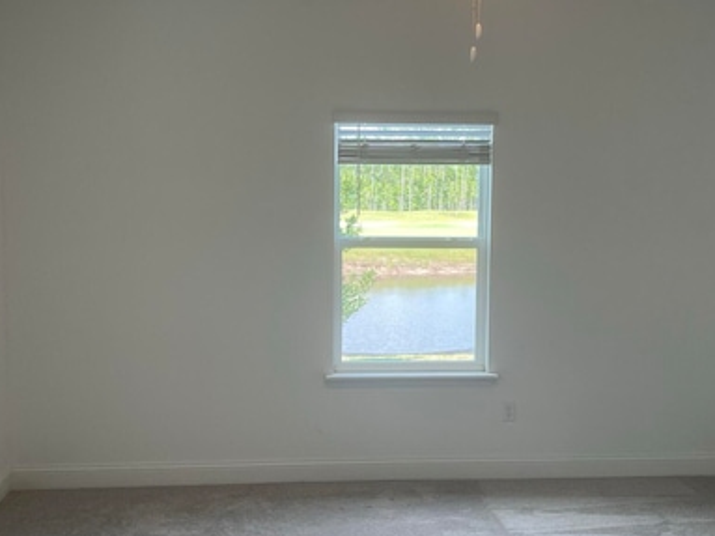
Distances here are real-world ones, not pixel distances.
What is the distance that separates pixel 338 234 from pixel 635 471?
203 cm

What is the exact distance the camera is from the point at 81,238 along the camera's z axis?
3.86m

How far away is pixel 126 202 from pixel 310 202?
912mm

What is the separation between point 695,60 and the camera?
4041 millimetres

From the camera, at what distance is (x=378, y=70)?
393cm

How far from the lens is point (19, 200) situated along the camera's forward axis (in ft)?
12.6

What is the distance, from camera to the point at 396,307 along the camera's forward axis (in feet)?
13.6

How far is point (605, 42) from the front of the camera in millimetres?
4008

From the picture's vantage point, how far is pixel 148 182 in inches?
152

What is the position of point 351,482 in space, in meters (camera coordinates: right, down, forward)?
(-0.03, 1.11, 4.02)

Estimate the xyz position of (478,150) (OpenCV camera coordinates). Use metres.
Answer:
(0.63, -0.61, 4.03)

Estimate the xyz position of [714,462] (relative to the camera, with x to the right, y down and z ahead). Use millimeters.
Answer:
(1922, 1046, 4163)

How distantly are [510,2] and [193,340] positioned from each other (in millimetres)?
2348

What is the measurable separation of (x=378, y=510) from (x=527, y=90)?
7.29ft

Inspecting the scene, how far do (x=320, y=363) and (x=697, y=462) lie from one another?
2.10 m

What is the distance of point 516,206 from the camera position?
4.03 meters

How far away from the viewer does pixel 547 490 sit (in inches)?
155

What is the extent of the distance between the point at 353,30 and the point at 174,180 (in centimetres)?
116
